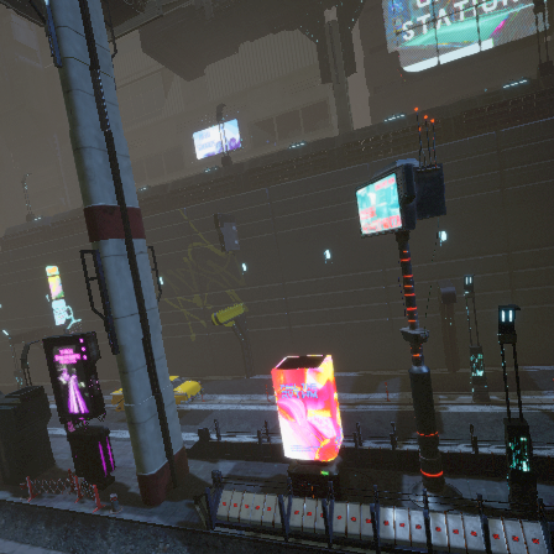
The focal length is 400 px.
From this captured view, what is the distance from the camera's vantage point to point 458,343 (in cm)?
2260

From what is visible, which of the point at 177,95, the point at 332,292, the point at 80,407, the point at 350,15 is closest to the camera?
the point at 80,407

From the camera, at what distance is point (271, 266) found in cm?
2543

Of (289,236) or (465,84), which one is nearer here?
(289,236)

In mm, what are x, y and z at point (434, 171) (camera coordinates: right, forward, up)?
(3733, 10162, 2513)

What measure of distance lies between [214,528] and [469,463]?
8118 mm

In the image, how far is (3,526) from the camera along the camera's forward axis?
13.6 metres

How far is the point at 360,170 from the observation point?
23039mm

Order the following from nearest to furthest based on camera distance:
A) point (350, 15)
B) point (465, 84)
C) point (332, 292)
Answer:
point (332, 292), point (350, 15), point (465, 84)

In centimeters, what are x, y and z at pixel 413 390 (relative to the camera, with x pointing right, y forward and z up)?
(384, 1160, -327)

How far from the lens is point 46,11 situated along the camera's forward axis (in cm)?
1159

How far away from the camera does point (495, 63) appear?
98.7ft

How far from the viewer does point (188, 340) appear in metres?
27.7

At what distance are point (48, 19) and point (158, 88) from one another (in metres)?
35.4

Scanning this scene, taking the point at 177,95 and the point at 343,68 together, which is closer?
the point at 343,68

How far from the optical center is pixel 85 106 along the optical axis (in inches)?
480

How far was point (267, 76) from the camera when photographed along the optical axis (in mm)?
39507

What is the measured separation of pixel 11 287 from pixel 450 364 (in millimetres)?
34673

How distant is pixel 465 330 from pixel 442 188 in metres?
14.6

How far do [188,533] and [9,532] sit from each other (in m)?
7.72

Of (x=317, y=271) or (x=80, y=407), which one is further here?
(x=317, y=271)

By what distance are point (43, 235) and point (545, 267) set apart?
34.5m

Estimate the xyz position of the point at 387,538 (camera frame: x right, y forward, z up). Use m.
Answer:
(2.74, 9.93, -6.61)
